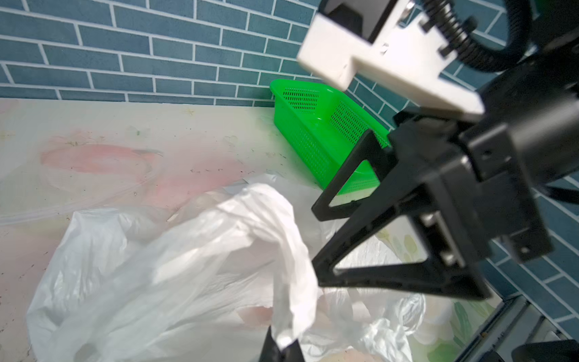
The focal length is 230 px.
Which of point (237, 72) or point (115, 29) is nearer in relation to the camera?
point (115, 29)

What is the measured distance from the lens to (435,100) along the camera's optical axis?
0.117 metres

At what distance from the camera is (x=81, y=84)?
1.629ft

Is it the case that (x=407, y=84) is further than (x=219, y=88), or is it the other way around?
(x=219, y=88)

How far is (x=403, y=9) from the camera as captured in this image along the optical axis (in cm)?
10.8

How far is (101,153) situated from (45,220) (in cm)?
14.5

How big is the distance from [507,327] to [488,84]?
1.769ft

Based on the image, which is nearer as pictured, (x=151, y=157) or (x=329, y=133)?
(x=151, y=157)

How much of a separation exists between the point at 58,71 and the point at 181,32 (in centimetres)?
25.6

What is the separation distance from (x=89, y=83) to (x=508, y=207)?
69.8cm

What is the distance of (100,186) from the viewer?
0.362m

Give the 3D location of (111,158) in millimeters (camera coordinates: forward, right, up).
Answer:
(408, -325, 38)

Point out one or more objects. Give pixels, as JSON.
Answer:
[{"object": "bag", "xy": [173, 261]}, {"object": "green perforated basket", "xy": [314, 129]}]

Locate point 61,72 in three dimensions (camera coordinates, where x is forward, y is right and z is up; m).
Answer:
(0.468, -0.468, 0.207)

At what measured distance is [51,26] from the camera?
423 mm

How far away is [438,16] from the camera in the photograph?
105 mm

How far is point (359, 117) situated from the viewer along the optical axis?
0.716 m

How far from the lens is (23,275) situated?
24.9 centimetres
